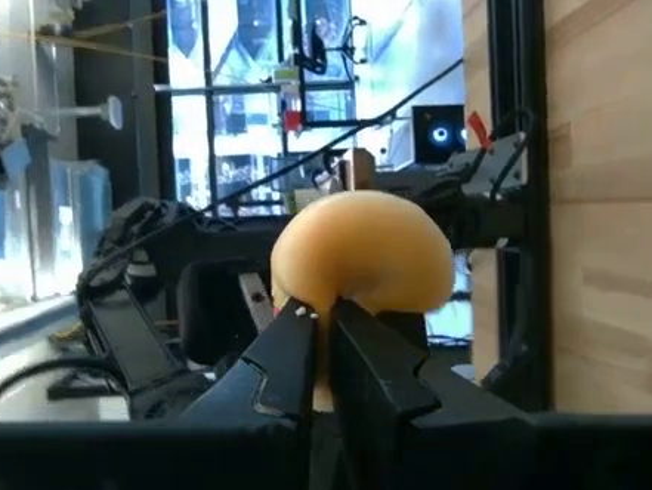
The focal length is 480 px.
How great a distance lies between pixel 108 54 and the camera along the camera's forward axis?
3935 mm

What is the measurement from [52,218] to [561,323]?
3.470 meters

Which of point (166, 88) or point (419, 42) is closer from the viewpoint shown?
point (419, 42)

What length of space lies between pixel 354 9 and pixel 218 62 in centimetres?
121.7

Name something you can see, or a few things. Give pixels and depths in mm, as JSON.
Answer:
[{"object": "tan underside", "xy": [362, 262], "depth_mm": 111}]

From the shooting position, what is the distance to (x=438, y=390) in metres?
0.067

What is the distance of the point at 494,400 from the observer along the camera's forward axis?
6.5 centimetres

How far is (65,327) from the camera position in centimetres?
255.3

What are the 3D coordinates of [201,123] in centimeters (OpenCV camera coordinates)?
(-107.6, -104.7, 407.0)

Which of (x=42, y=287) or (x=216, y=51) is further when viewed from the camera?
(x=216, y=51)

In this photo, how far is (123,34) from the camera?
393.3 cm

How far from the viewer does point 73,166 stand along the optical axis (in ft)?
11.783

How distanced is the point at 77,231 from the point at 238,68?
189.0 cm

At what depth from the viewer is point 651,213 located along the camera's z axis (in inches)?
14.15

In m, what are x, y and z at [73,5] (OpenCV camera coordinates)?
(-2.148, -2.039, 3.866)

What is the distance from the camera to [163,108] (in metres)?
4.016

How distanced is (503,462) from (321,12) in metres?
4.395

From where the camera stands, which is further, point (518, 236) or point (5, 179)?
point (5, 179)
